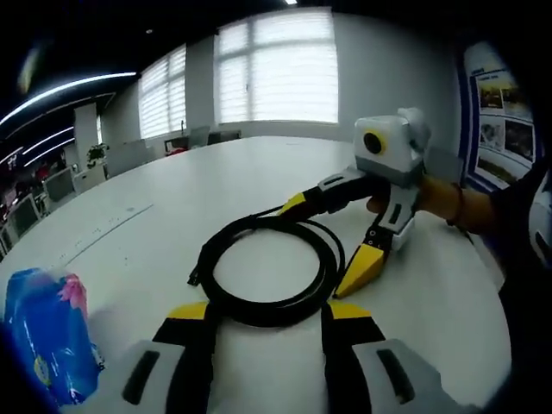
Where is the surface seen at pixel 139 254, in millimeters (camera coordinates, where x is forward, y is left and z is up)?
(171, 156, -41)

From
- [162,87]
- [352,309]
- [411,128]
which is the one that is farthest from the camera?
[162,87]

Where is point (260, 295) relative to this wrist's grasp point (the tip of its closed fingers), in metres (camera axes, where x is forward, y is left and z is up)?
(0.010, 0.006, -0.009)

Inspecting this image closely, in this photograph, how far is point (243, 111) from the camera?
7.092ft

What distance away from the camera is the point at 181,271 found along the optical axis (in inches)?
6.07

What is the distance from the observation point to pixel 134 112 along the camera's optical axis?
3071 mm

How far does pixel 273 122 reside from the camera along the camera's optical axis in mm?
2058

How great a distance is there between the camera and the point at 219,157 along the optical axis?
0.673 metres

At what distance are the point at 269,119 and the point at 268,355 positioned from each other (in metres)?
2.403

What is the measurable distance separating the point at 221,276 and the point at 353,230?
0.162 m

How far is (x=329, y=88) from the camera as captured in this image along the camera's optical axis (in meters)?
1.593

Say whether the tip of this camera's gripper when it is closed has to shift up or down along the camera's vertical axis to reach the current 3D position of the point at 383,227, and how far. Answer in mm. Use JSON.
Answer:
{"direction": "up", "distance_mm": 44}

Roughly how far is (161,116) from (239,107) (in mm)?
2019

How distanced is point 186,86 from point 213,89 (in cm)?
67.6

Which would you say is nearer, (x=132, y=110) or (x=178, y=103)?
(x=178, y=103)

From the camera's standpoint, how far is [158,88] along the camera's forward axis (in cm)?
253.7

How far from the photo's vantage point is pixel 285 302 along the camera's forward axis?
120 mm

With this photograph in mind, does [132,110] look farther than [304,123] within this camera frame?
Yes

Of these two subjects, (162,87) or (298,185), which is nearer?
(298,185)

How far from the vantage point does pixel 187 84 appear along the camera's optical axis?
7.318 feet

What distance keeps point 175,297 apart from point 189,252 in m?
0.062

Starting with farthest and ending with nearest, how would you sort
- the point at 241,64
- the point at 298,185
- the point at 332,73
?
the point at 241,64 > the point at 332,73 > the point at 298,185

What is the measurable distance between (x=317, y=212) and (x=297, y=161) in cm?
37.4

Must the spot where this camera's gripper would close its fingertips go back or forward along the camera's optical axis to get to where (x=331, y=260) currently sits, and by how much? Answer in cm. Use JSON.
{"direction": "forward", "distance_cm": 3.1}

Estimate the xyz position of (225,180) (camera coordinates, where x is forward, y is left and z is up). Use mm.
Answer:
(392, 102, 86)

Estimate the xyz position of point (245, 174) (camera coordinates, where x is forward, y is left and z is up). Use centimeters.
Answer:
(42.6, 6.3, 10.7)

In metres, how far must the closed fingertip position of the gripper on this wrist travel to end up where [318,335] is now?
0.049
